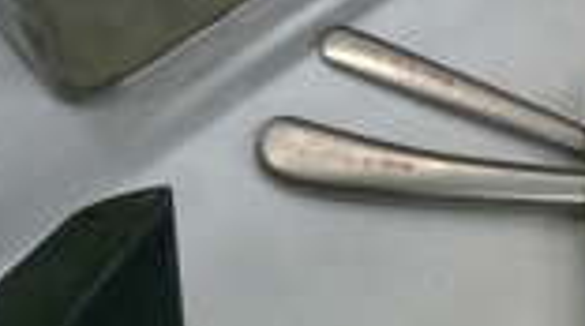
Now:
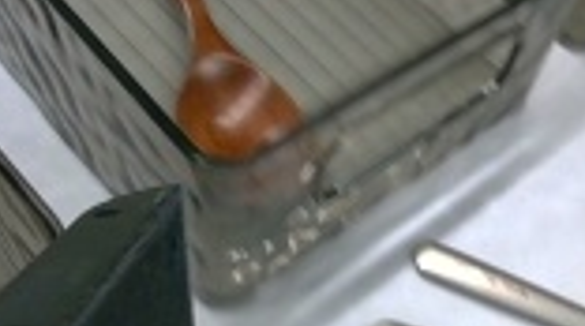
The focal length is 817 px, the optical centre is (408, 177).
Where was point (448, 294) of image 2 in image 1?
[358, 85]
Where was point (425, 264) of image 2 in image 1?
[332, 51]
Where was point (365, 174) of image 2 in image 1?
out of view
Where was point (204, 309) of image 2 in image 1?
[60, 105]
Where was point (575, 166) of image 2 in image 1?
out of view
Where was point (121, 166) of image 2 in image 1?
out of view
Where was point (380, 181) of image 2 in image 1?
out of view
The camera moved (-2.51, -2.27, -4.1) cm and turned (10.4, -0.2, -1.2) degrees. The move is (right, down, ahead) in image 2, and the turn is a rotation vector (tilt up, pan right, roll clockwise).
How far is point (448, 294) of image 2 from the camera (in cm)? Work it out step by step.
In image 1: (358, 85)
Lens distortion: small
Without the rotation = (358, 85) rotated by (-10.4, 0.2, 1.2) degrees = (361, 233)
Shift in x = 361 - 448 = -87 px
Pixels from centre = 361 - 408 = -47 px
Depth = (focal length · move right - pixels from centre · move ahead) / shift = (817 · (-2.51) - (-47) · (-4.1)) / (-87) = (-2050.67 - 192.7) / (-87) = -2243.37 / (-87) = 25.8 cm
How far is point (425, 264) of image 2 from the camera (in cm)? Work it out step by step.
In image 1: (332, 51)
Lens distortion: small
Without the rotation = (332, 51) rotated by (-10.4, 0.2, 1.2) degrees = (337, 199)
Shift in x = 337 - 425 = -88 px
Pixels from centre = 337 - 408 = -71 px
Depth = (focal length · move right - pixels from centre · move ahead) / shift = (817 · (-2.51) - (-71) · (-4.1)) / (-88) = (-2050.67 - 291.1) / (-88) = -2341.77 / (-88) = 26.6 cm
